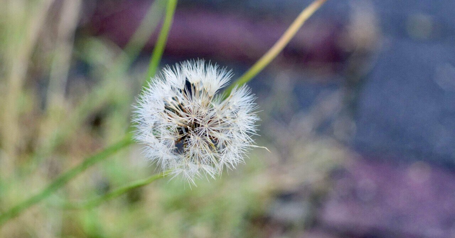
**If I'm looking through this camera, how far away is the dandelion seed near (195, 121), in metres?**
0.188 m

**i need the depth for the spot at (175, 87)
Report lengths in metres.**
0.191 m

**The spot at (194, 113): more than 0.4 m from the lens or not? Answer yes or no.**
no

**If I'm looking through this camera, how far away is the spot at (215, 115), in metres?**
0.188 m

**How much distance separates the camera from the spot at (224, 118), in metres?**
0.190 m

